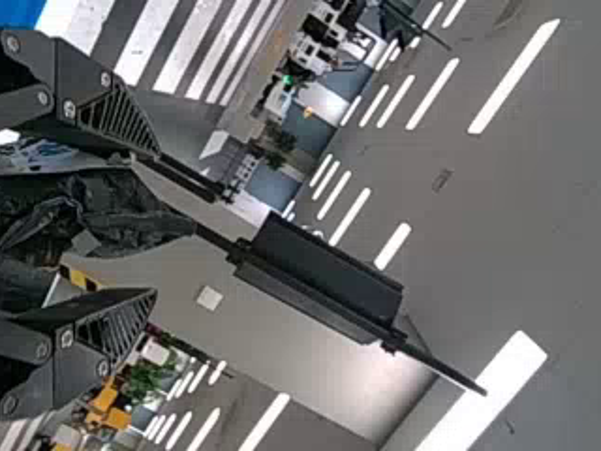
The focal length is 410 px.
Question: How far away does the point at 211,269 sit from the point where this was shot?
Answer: Approximately 242 centimeters.

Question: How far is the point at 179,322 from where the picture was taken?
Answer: Estimated at 250 centimeters.

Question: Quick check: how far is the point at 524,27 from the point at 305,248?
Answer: 434 centimeters

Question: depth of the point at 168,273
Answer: 242 centimeters, roughly.

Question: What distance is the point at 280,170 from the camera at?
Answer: Close to 1286 centimeters.

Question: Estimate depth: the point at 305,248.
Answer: 177 centimeters from the camera.

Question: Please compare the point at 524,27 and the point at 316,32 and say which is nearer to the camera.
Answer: The point at 524,27 is nearer the lens.

